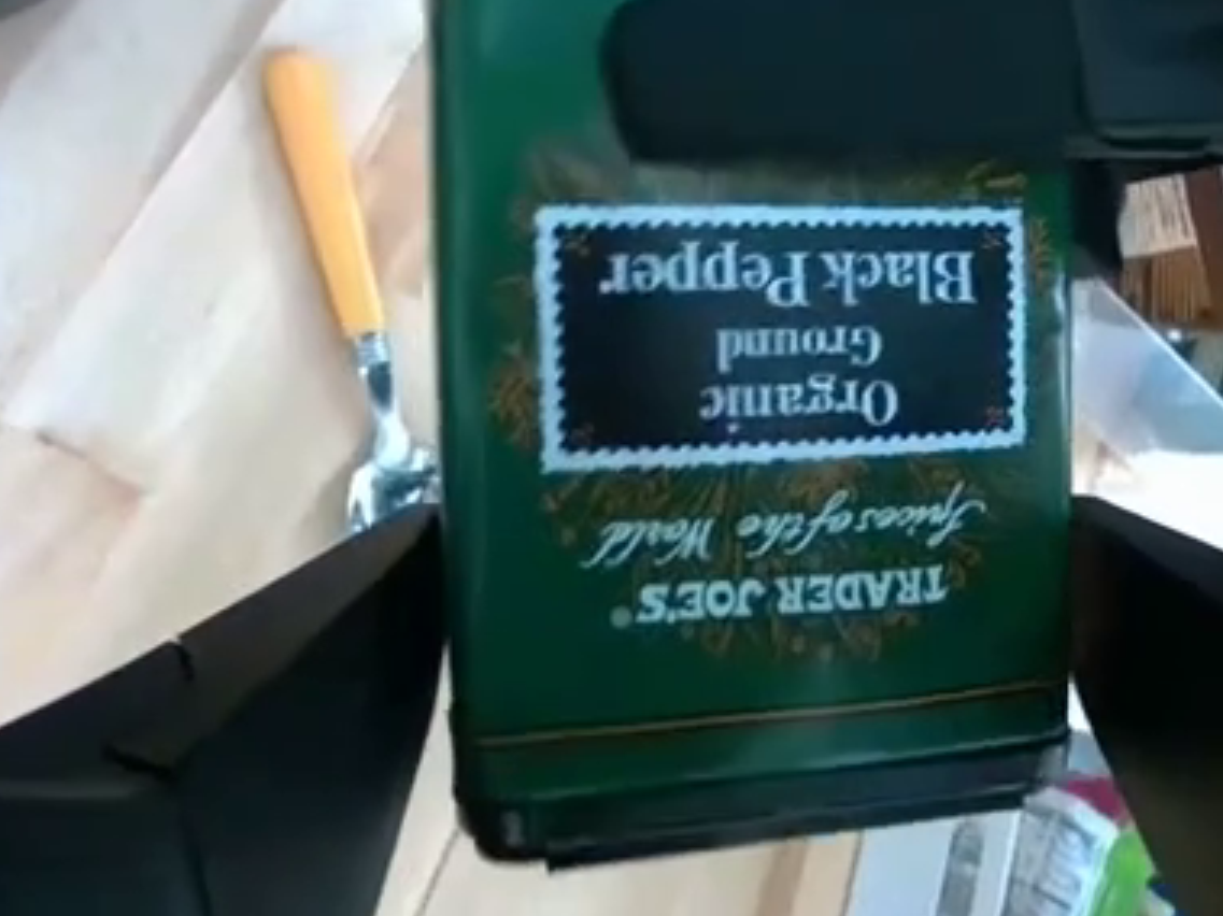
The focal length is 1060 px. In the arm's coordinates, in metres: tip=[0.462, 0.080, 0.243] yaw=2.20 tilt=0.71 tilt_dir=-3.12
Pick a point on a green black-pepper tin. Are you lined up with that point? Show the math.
Green black-pepper tin: pixel (740, 359)
Where the gripper would land if it went straight down: (776, 561)
Error right in the picture ≈ -0.016 m
Error up in the picture ≈ 0.015 m
Picture right, in the arm's axes = (cos(yaw), sin(yaw)) = (cos(2.20), sin(2.20)) = (-0.589, 0.808)
Picture up, in the arm's axes = (-sin(yaw), cos(yaw)) = (-0.808, -0.589)
Move = error right × picture right + error up × picture up = -0.016 × (-0.589, 0.808) + 0.015 × (-0.808, -0.589) = (-0.003, -0.022) m
Target = tip + move = (0.462, 0.080) + (-0.003, -0.022) = (0.459, 0.058) m
Length of the move = √((-0.003)² + (-0.022)²) = 0.022 m
Lined up (within 0.02 m)? 0.022 ≥ 0.02, so no
